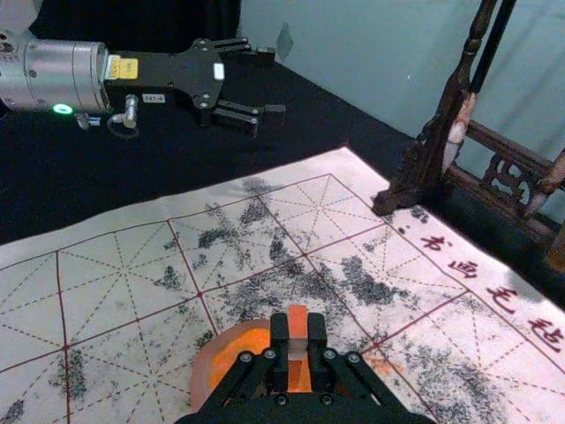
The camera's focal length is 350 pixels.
Prompt: Work out how far the small orange-ended block at 297,321 is from the camera's viewpoint. [centimetres] A rough figure will do.
Response: 15 cm

Prompt: How far from the camera would you say the spot at pixel 264,74 is (centimetres)? A rough figure will do.
Response: 68 cm

Prompt: Let me check the distance from the small orange-ended block at 297,321 to the spot at pixel 279,144. [centimetres] A rough figure will do.
Response: 35 cm

Prompt: Between the spot at pixel 48,307 and the spot at pixel 146,172, how far is it (centimetres)? A rough figure will do.
Response: 19 cm

Prompt: Is the separation between the spot at pixel 125,372 and the camera under 50 cm? (Y/N)
Response: Y

Prompt: Is the spot at pixel 279,144 nearer the camera than the spot at pixel 48,307, or is it the reverse?
Response: the spot at pixel 48,307

Prompt: what is distance of the spot at pixel 146,172 to the camera
[centimetres] A rough figure will do.
Response: 41 cm

Prompt: Depth estimate for the spot at pixel 192,155, please. [centimetres] A rough figure will do.
Response: 44 cm

